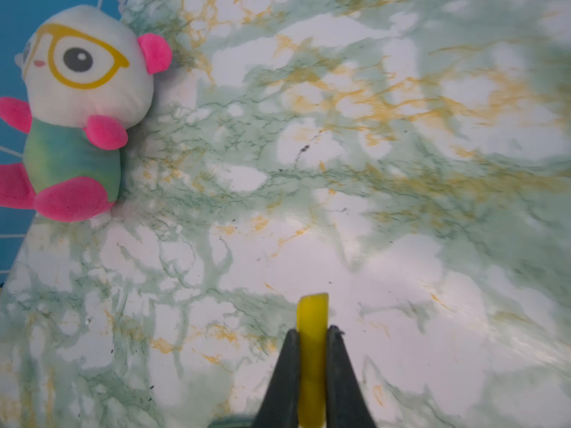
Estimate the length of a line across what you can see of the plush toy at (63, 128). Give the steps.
Actual span ≈ 17.6 cm
Opposite edges: (33, 208), (108, 16)
Span in pixels = √((108 - 33)² + (208 - 16)²) = 206 px
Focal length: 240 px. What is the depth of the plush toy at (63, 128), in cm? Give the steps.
Depth = focal length × actual span / span in pixels = 240 × 17.6 / 206 = 20.5 cm
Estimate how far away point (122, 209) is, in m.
0.267
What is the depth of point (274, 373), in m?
0.069
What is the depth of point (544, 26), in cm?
16.6
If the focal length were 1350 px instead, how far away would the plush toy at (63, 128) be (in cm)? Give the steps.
Depth = focal length × actual span / span in pixels = 1350 × 17.6 / 206 = 115.3 cm
